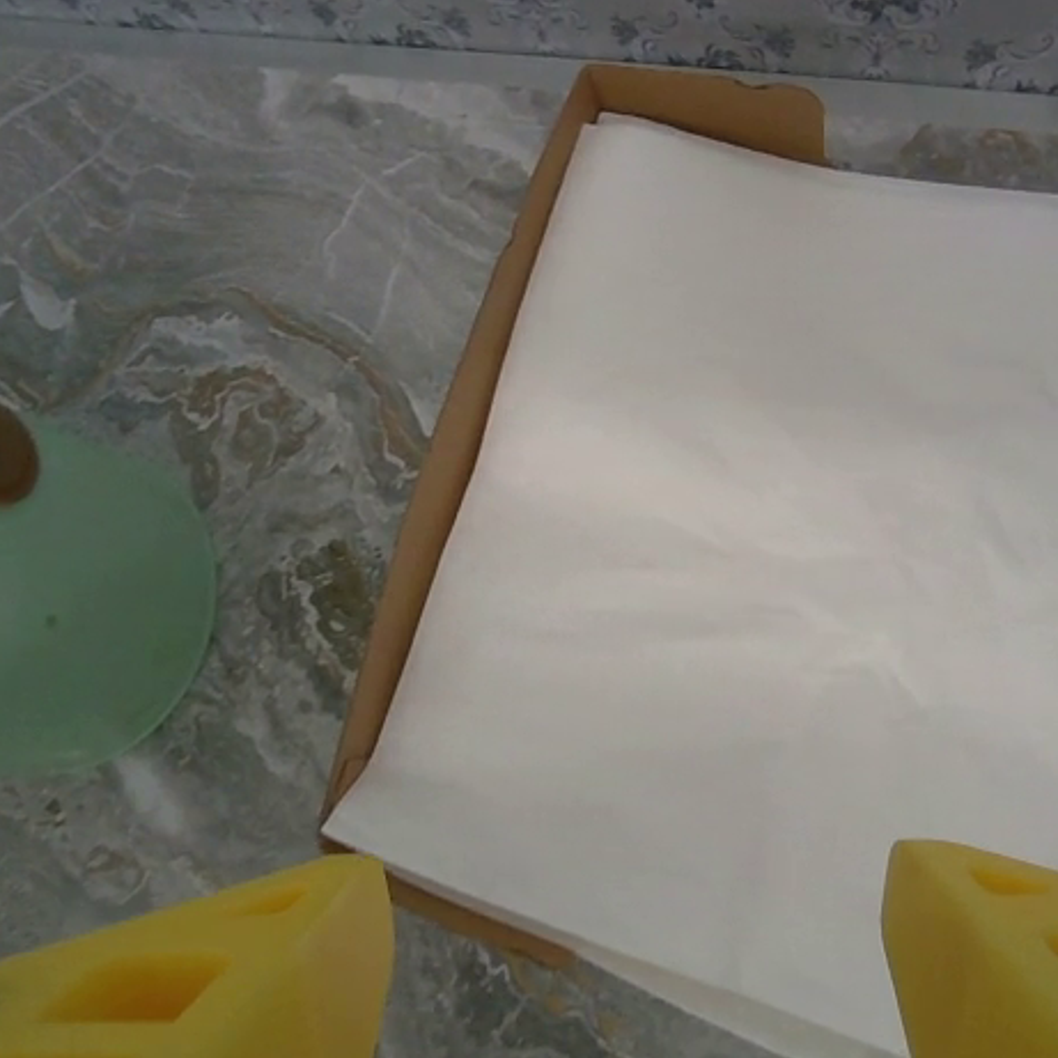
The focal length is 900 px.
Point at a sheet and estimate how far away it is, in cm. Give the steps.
Pixel: (900, 508)
Endpoints: (810, 1026), (931, 185)
Apparent size = sqrt((931 - 810)^2 + (1026 - 185)^2) = 850 px
True size: about 20.4 cm
Depth = focal length * true size / apparent size = 900 * 20.4 / 850 = 21.6 cm
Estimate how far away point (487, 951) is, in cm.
24.9
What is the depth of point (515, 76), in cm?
30.6
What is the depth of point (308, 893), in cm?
8.0
